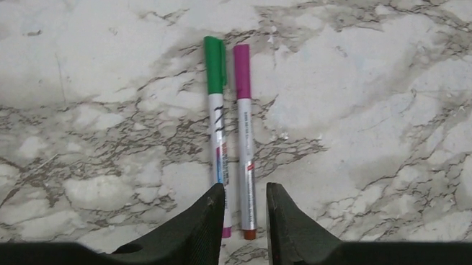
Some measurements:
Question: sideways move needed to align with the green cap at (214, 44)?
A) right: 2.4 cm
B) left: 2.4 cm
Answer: B

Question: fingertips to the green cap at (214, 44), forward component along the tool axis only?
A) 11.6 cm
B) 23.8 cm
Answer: A

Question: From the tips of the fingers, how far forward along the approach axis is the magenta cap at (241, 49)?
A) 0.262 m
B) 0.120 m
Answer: B

